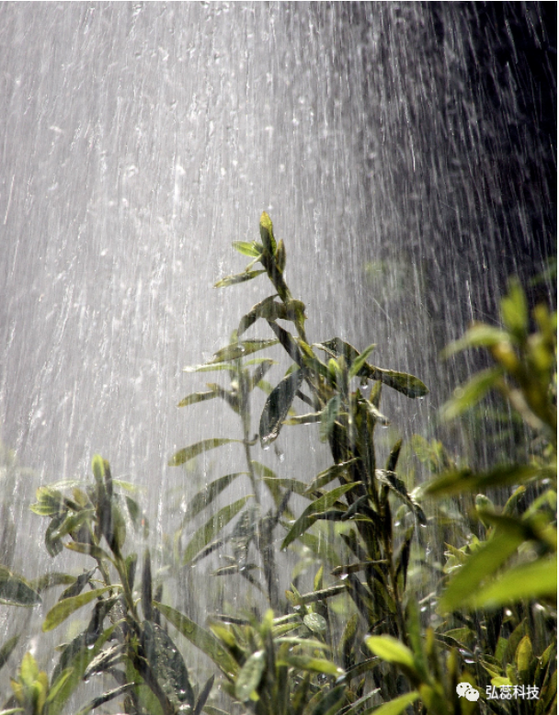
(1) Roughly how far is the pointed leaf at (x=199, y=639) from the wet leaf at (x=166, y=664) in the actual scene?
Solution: 2.6 cm.
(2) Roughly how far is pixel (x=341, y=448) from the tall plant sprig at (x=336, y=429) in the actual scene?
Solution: 2.0 cm.
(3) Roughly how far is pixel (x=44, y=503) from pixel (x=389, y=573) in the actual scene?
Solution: 25.4 cm.
